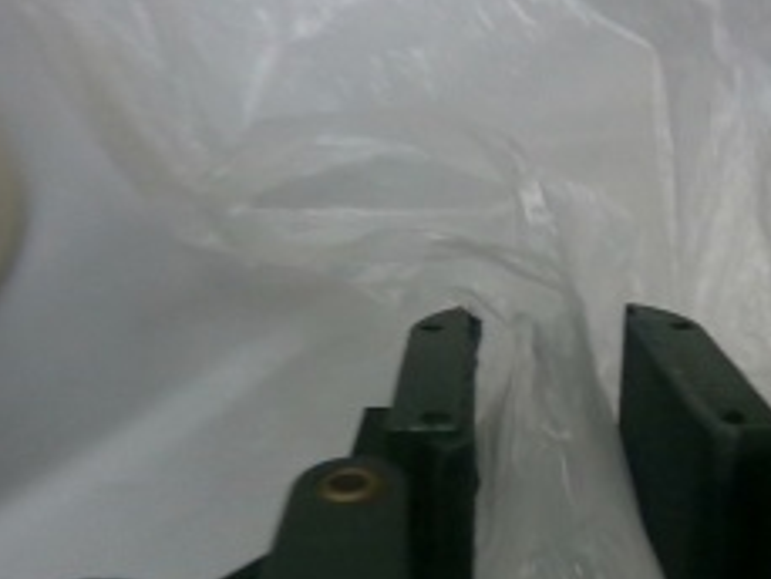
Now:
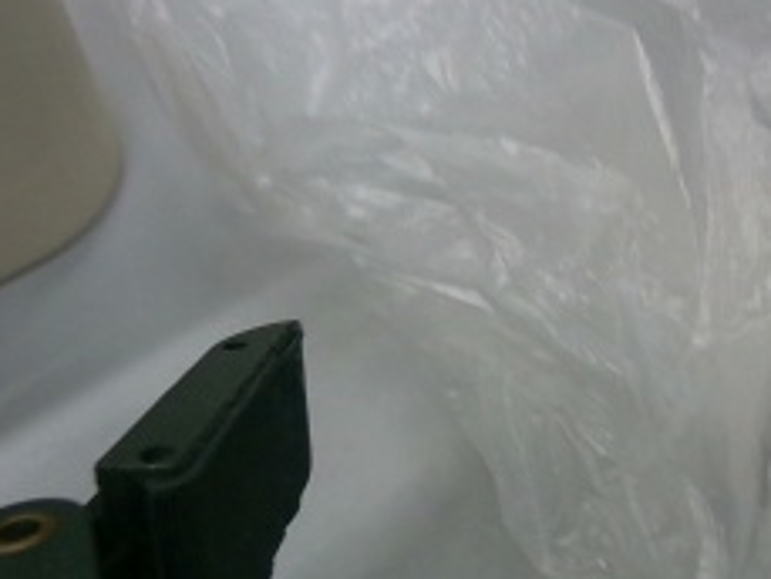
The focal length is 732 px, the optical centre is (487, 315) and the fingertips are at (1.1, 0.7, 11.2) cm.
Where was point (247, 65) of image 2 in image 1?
[174, 46]
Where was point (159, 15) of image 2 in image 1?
out of view
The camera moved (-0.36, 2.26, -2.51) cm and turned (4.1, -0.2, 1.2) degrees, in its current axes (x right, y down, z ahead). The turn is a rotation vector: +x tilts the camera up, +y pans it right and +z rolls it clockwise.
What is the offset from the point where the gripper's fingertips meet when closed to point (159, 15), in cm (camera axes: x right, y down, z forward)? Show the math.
Same point in image 1: out of view, so can't triangulate
Depth ≈ 18.7 cm
Right of the camera ≈ -8.5 cm
Down from the camera ≈ -7.8 cm
From the fingertips = (right, down, depth) − fingertips = (-8.5, -7.8, 18.7) − (1.1, 0.7, 11.2) = (-9.6, -8.5, 7.5) cm
If I closed now, would that point be between the fingertips? no
